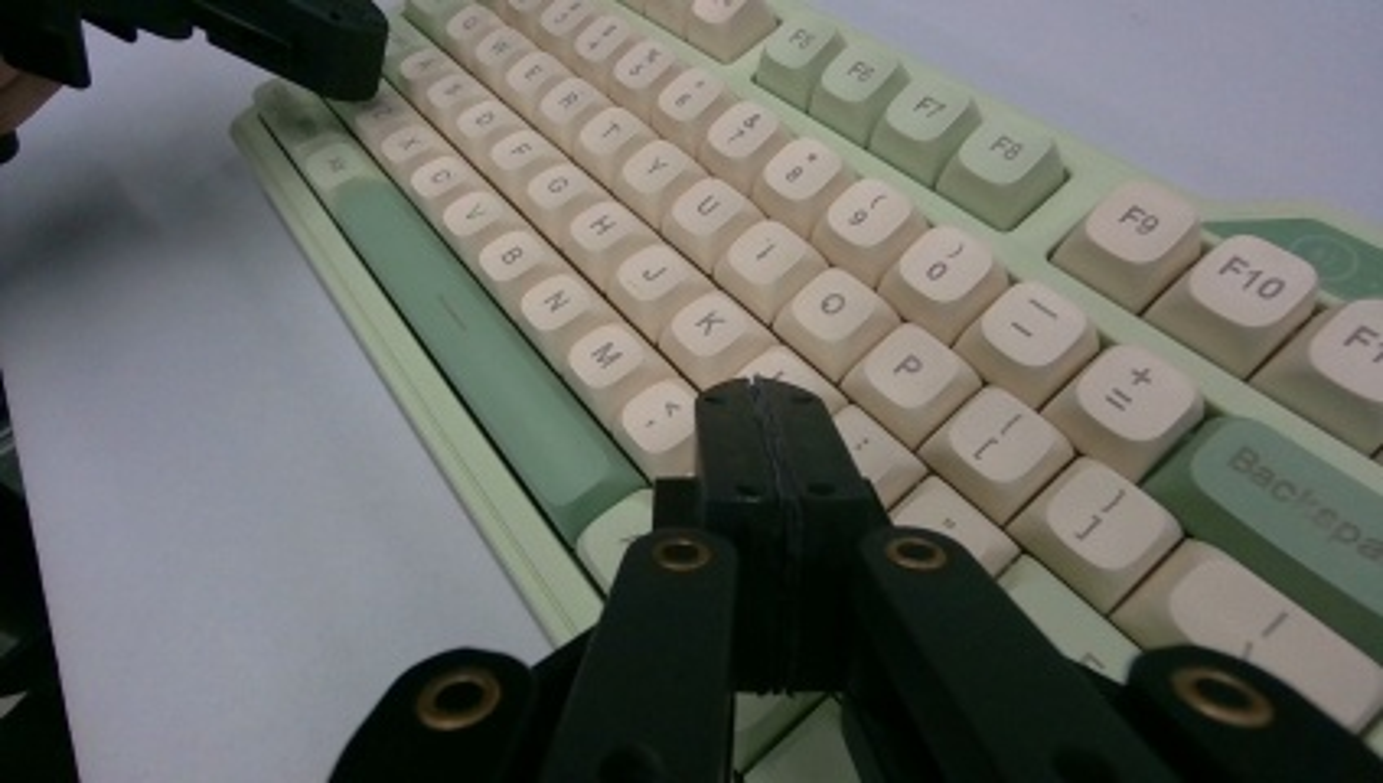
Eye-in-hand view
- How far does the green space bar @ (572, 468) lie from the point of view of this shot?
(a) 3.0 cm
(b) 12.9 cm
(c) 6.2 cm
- (b)
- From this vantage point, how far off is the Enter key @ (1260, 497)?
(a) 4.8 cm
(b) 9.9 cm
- (b)
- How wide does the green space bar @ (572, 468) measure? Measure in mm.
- 17 mm
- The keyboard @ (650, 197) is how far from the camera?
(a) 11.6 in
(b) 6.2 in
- (b)
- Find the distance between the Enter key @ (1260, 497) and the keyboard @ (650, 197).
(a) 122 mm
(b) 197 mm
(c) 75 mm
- (a)
